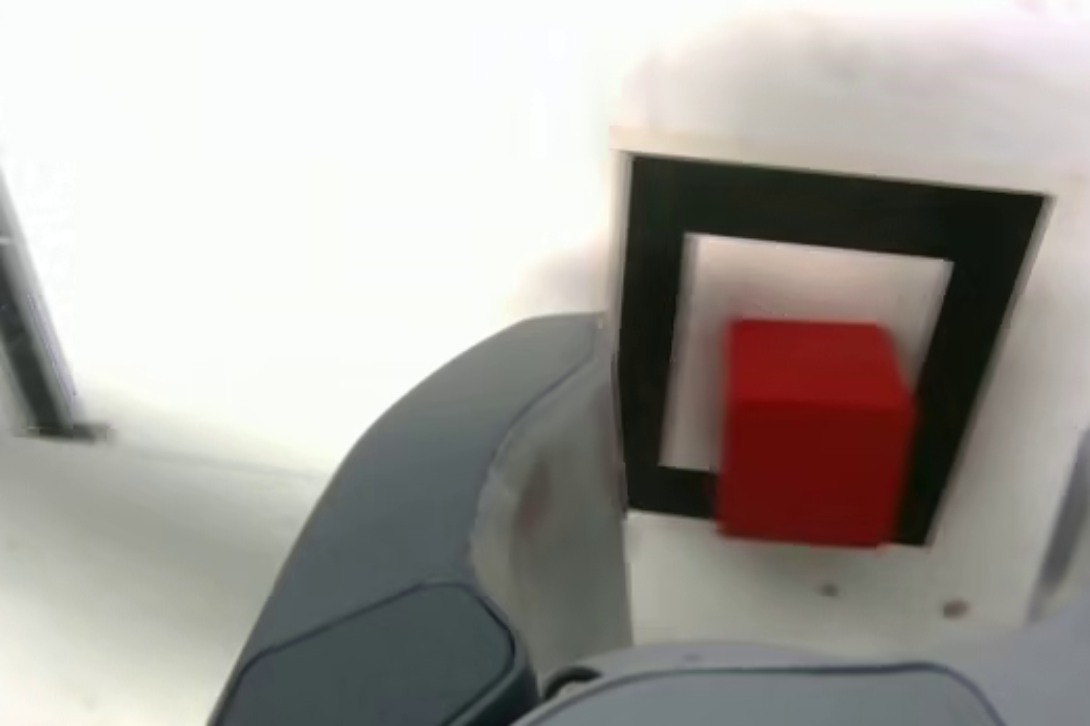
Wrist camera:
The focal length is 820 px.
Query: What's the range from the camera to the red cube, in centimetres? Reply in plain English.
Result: Relative to the camera, the red cube sits at a depth of 17.5 centimeters.
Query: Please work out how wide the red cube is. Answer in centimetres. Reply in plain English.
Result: The width of the red cube is 4.0 centimeters.
